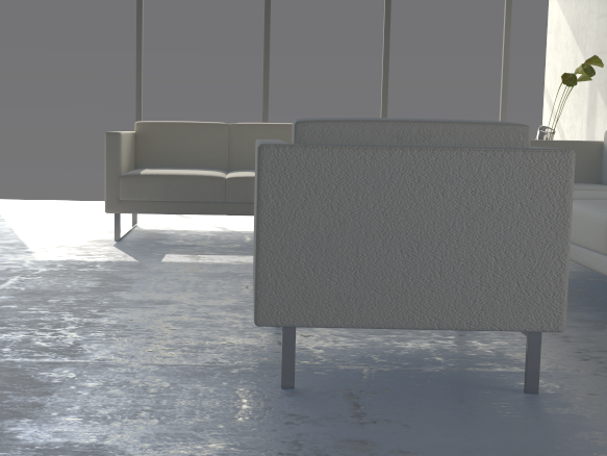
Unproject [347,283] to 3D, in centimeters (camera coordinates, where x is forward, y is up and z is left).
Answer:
(222, -13, -10)

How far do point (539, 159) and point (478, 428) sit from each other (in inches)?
25.5

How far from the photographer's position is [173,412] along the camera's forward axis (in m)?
2.03

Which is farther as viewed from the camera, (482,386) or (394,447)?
(482,386)

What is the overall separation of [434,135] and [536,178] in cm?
26

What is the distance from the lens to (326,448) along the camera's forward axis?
1.85 meters

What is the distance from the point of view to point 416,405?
2.16 m

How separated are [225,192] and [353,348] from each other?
2409 millimetres

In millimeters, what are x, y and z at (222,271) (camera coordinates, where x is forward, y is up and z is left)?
(4042, -190, 357)

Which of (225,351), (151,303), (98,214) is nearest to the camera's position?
(225,351)

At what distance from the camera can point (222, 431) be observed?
192 centimetres

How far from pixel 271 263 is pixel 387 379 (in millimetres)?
452

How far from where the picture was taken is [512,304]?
88.4 inches

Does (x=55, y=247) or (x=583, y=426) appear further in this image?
(x=55, y=247)

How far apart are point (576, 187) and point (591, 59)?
1.04 meters

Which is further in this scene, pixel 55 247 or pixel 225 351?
pixel 55 247

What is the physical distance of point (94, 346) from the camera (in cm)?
261

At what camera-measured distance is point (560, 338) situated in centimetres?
291

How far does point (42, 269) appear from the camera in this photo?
13.0ft

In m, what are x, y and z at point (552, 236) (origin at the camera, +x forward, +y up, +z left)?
(2.23, -0.02, -0.59)

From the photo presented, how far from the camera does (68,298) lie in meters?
3.31

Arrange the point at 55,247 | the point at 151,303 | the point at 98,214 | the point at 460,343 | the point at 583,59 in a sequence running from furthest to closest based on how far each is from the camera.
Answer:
the point at 98,214, the point at 583,59, the point at 55,247, the point at 151,303, the point at 460,343

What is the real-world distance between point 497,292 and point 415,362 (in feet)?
1.35
